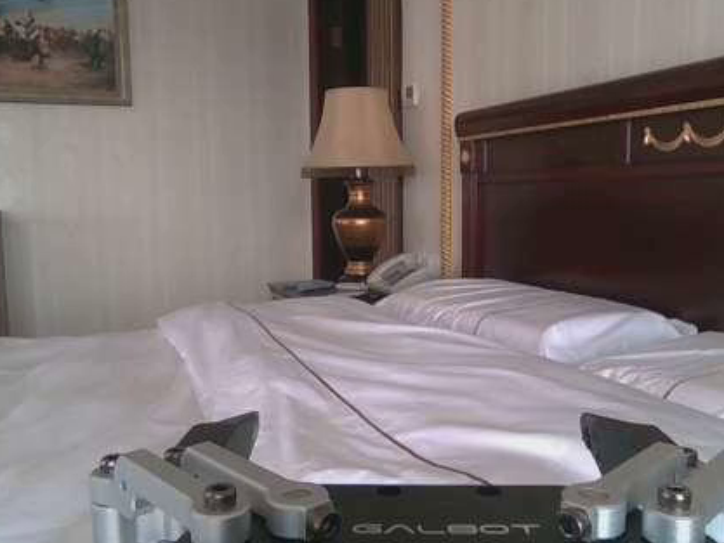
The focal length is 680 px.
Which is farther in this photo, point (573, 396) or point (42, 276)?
point (42, 276)

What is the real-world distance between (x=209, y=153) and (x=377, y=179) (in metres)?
1.179

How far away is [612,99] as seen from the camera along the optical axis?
5.107 feet

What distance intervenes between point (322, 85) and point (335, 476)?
324.0cm

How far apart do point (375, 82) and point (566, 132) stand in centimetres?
136.6

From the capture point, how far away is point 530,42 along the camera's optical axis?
1937mm

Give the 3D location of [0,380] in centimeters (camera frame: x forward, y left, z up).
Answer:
(118.6, 61.9, -18.8)

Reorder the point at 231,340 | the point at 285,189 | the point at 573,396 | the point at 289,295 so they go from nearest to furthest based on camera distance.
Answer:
1. the point at 573,396
2. the point at 231,340
3. the point at 289,295
4. the point at 285,189

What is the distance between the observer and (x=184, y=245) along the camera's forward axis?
3.654m

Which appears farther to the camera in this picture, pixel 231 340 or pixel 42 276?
pixel 42 276

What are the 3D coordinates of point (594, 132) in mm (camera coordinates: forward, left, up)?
(1639, -570, 341)

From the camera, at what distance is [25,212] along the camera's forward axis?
3.351 meters

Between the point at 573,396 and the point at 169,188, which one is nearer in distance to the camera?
the point at 573,396

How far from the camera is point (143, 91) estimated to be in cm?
350.0

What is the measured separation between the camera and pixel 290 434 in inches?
32.92

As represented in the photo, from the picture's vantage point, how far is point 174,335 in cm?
150.4

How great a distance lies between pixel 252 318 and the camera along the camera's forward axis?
139.9cm

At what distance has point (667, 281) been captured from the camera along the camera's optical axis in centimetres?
146.6

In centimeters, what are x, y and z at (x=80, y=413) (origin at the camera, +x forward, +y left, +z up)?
(98.0, 39.9, -20.2)

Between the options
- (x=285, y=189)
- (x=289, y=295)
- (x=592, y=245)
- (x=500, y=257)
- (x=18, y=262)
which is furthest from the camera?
(x=285, y=189)

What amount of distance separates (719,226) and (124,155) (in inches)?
115.83

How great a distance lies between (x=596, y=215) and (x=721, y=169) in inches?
15.02

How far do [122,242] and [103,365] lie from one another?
7.890ft
